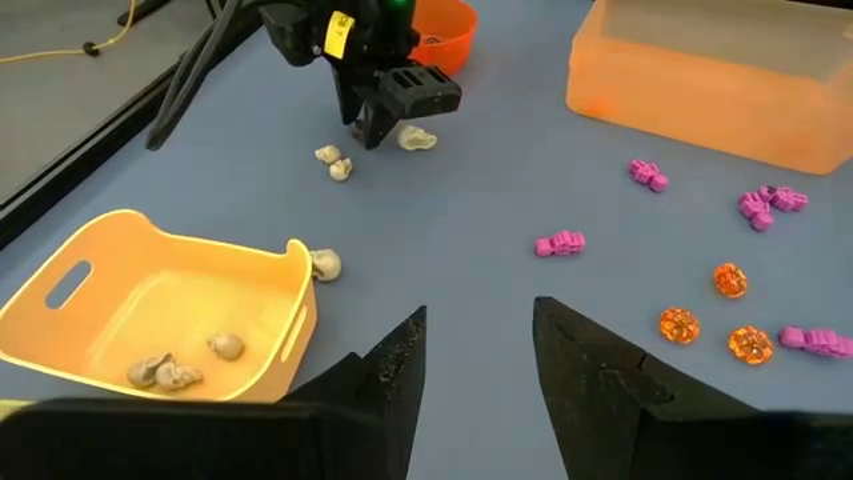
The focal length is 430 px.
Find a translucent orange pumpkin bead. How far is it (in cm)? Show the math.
Position in the image: (680, 324)
Edge pixels: (660, 325), (699, 325)
Size in pixels = 699 - 660 = 39 px
True size ≈ 2.4 cm
Distance = focal length * true size / size in pixels = 430 * 2.4 / 39 = 26.5 cm
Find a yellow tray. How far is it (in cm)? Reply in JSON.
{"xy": [173, 288], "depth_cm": 30.2}
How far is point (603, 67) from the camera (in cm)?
38.1
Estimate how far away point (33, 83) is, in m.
2.04
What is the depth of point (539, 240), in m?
0.32
